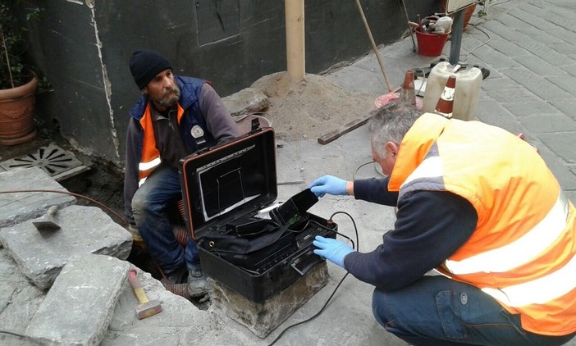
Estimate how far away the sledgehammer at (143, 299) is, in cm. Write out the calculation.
Edge pixels: (133, 267), (147, 317)
True span across the view ~ 26.4 cm
Span in the image = sqrt((147 - 133)**2 + (317 - 267)**2) = 52 px
Focal length ~ 520 px
Distance from the camera = focal length * true span / span in the image = 520 * 26.4 / 52 = 264.0 cm
